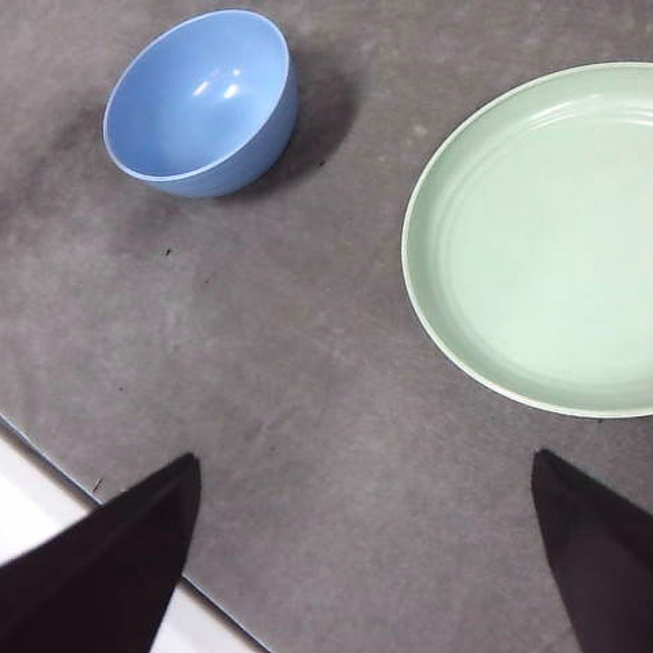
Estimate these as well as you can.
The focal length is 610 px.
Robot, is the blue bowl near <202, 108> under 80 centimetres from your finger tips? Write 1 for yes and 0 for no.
1
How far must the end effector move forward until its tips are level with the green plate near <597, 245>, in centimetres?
21.7
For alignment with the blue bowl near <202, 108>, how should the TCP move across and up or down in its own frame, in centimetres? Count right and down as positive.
[-12.1, -5.7]
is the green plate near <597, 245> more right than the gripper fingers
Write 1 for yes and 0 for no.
1
